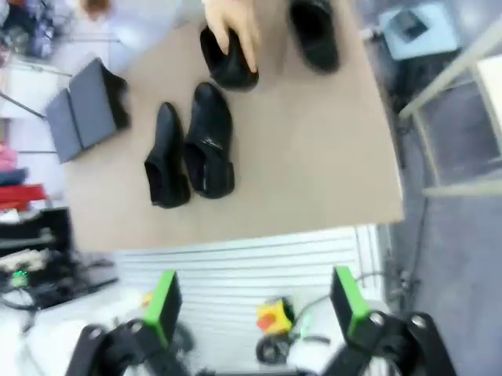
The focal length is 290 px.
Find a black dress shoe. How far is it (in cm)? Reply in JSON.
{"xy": [209, 168], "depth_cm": 57.6}
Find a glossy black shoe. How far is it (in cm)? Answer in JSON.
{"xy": [311, 16], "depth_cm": 45.0}
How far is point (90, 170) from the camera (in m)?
0.94
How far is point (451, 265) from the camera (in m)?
1.09
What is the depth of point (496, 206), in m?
0.97
